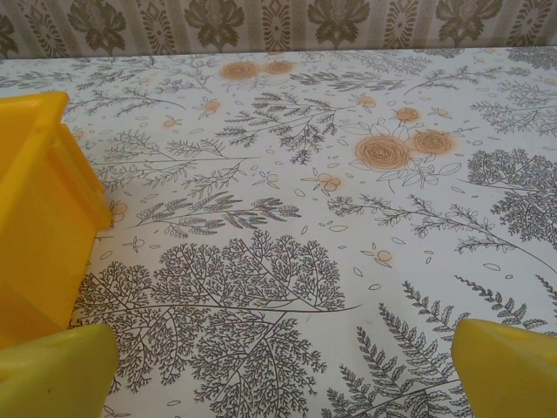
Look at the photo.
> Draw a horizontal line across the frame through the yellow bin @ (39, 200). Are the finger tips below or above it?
The finger tips appear below the yellow bin @ (39, 200) in the frame.
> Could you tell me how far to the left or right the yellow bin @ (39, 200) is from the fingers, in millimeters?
Approximately 111 mm left.
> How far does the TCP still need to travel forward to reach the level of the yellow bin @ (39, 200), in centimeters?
7.2 cm or so.
